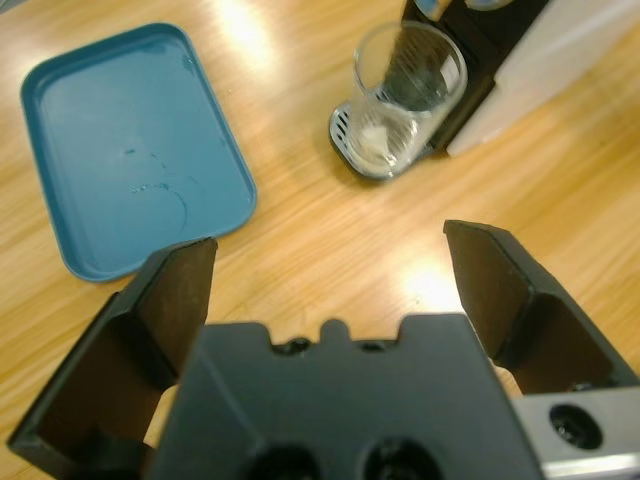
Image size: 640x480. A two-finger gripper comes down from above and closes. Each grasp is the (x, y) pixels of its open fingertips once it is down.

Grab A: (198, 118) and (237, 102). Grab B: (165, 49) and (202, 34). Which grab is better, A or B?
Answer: A

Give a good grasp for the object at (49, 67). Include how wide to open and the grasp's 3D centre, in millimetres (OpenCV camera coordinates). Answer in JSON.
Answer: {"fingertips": [[205, 118], [233, 108]], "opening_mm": 29, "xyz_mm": [-105, -142, 289]}

